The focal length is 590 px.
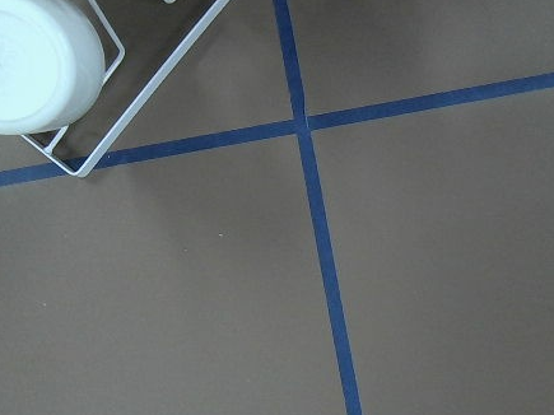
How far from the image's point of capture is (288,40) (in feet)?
1.342

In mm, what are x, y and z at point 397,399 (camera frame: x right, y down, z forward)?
(82, 131, 395)

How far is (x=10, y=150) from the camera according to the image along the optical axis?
413mm

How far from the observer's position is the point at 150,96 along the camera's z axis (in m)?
0.411

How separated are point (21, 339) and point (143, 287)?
91 mm

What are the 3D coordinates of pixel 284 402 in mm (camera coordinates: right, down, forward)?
(5, 133, 398)

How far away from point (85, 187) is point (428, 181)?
0.233 metres

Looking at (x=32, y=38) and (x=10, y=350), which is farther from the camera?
(x=10, y=350)

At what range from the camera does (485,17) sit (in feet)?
1.325

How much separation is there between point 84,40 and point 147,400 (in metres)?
0.242

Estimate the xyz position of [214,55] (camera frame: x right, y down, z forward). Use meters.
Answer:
(-0.042, -0.103, 0.410)

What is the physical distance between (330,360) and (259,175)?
0.136 m

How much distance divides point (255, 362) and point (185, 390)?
5.2 centimetres

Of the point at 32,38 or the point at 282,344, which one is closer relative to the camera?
the point at 32,38

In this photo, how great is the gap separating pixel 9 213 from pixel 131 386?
144 millimetres

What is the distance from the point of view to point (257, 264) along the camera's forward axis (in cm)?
40.3

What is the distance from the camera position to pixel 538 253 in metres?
0.395

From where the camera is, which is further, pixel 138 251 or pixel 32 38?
pixel 138 251

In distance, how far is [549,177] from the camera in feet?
1.303

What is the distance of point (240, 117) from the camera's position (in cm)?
40.8

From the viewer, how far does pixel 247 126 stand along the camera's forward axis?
40.7 cm
